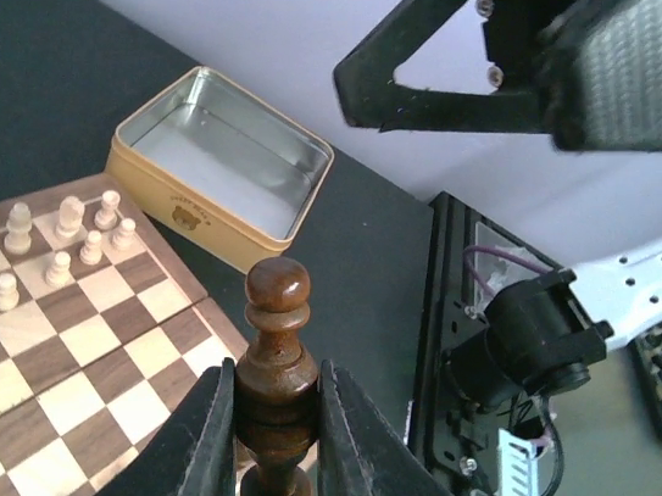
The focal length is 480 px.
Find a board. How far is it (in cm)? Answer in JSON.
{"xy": [15, 413], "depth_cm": 27.3}
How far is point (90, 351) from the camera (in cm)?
31.4
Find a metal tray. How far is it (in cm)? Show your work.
Location: (205, 131)
Opposite edges: (155, 99), (309, 199)
Apparent size = √((309 - 155)² + (199 - 99)²) = 184 px
Physical size ≈ 20.2 cm
Depth = focal length · physical size / apparent size = 480 · 20.2 / 184 = 52.7 cm
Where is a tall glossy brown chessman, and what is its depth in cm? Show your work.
Location: (276, 393)
Opposite edges: (235, 389), (316, 386)
Apparent size = √((316 - 235)² + (389 - 386)²) = 81 px
Physical size ≈ 1.4 cm
Depth = focal length · physical size / apparent size = 480 · 1.4 / 81 = 8.3 cm
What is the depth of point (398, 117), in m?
0.12
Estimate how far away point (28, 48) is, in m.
0.51
